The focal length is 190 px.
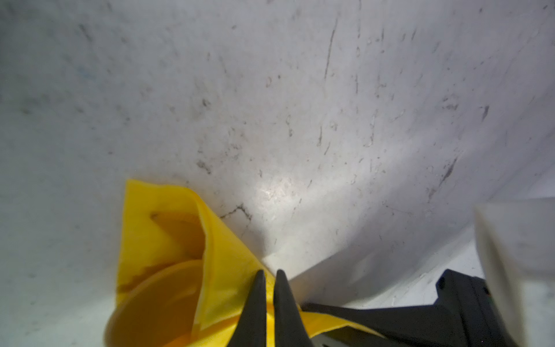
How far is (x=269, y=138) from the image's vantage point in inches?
3.26

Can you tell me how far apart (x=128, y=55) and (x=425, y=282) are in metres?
0.248

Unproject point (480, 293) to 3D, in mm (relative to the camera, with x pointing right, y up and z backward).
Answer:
(114, -63, -106)

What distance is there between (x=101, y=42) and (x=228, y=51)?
0.037 m

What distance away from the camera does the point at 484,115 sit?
0.395ft

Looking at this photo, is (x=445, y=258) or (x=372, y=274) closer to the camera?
(x=372, y=274)

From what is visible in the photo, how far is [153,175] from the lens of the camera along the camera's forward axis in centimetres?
7.4

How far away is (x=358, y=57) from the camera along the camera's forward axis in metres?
0.083

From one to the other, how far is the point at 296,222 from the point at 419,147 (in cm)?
8.3

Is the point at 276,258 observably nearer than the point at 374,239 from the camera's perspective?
Yes

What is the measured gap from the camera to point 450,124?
0.373 feet

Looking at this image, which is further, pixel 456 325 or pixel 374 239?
pixel 374 239

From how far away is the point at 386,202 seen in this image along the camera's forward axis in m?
0.120

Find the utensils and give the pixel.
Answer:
[156, 303]

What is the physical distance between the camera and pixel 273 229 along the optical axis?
0.100 m

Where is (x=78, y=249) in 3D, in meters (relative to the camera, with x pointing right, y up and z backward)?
(-0.075, -0.028, -0.075)

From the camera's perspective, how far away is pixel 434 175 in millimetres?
125

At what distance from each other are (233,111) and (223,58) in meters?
0.017
